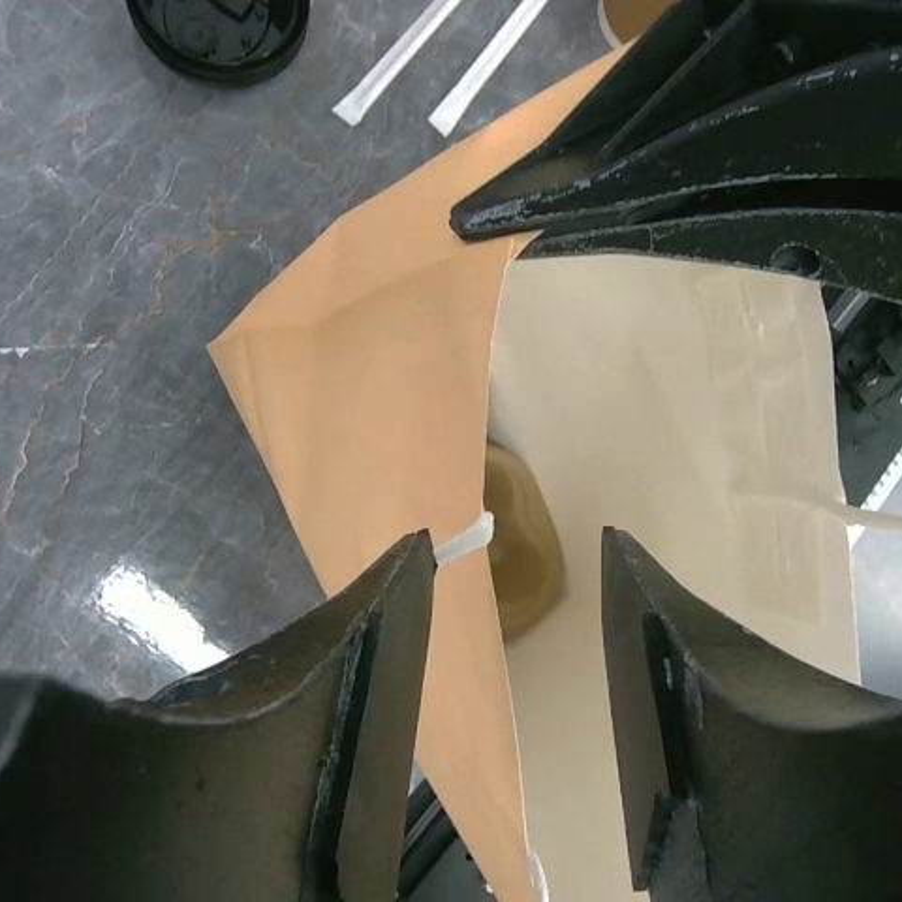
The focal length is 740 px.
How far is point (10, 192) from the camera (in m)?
0.361
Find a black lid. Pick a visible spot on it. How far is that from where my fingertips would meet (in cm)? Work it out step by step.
Where the fingertips would meet: pixel (513, 546), depth ≈ 14.9 cm
Black lid: pixel (230, 42), depth ≈ 39.0 cm
Forward = object depth − fingertip depth = 39.0 − 14.9 = 24.1 cm
Right of the fingertips ≈ -15.5 cm
Down from the fingertips ≈ -23.9 cm
Total distance = √(forward² + right² + down²) = √(24.1² + (-15.5)² + (-23.9)²) = 37.3 cm
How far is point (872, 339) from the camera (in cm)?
55.9
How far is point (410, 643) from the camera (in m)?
0.122
